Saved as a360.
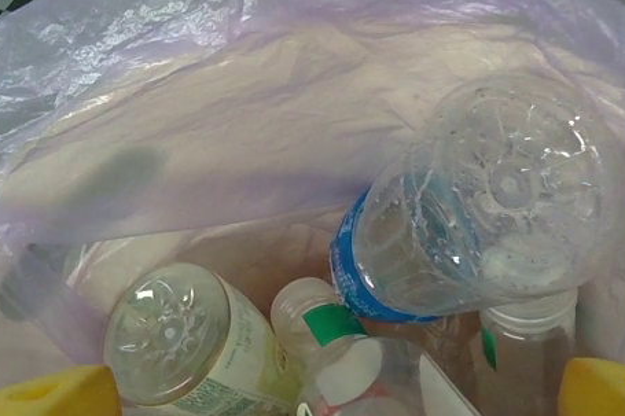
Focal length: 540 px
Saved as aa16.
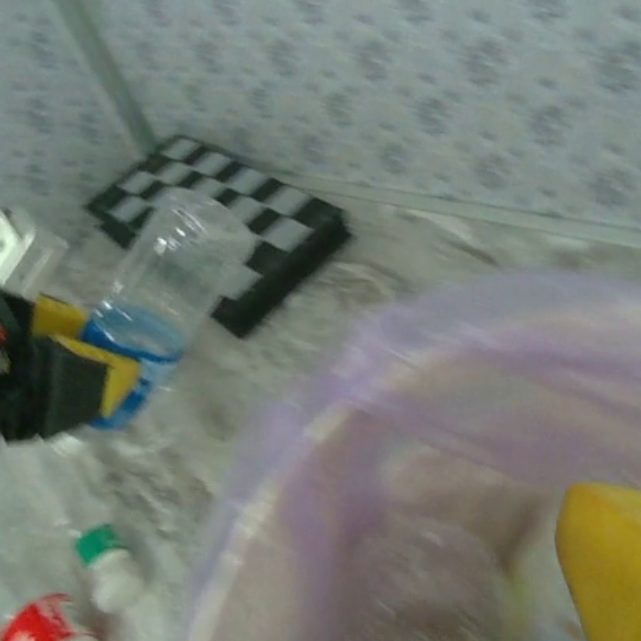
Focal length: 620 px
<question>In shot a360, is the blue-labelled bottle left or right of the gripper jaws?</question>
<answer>right</answer>
